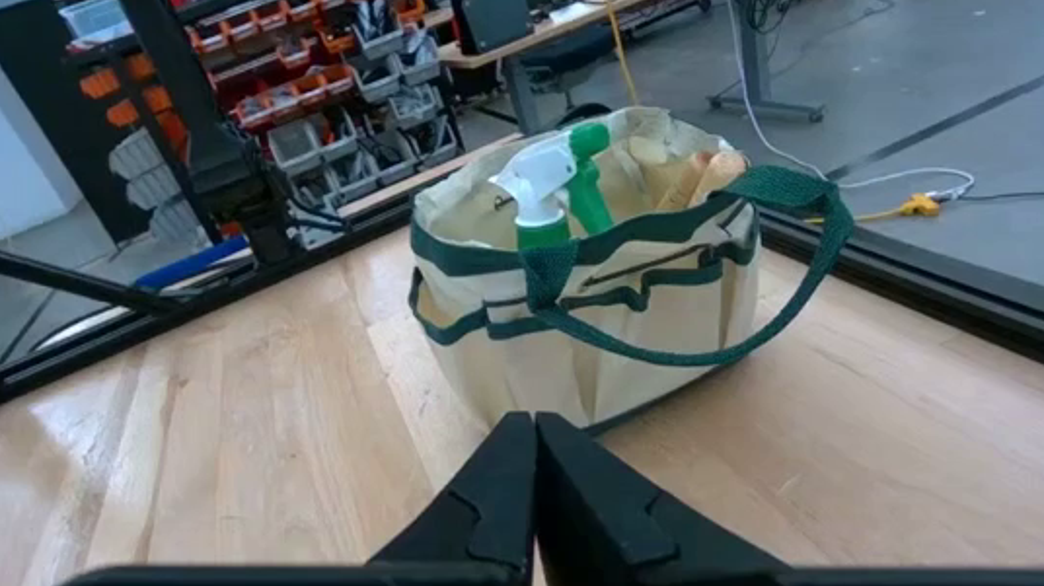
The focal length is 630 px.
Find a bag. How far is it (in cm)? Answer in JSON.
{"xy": [577, 326], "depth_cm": 27.5}
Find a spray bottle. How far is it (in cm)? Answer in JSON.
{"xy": [548, 178], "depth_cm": 32.6}
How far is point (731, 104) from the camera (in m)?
3.215
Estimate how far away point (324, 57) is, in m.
2.201
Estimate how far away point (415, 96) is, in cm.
226.8
